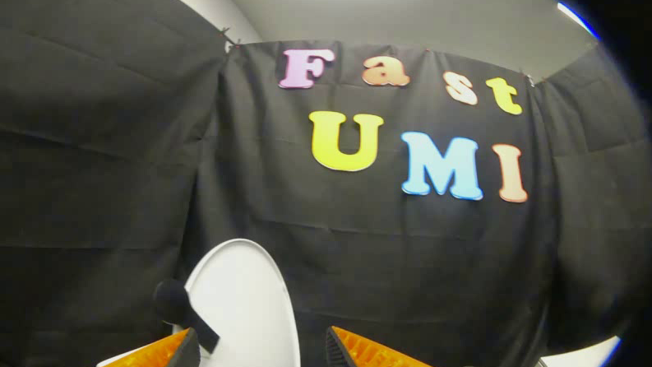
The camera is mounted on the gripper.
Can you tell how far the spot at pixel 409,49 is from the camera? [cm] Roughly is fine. 139
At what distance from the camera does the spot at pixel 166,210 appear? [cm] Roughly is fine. 88
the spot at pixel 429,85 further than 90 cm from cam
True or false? true
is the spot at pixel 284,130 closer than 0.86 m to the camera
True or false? false
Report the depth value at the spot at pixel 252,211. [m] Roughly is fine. 1.03
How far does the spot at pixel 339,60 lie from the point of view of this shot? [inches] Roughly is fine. 53
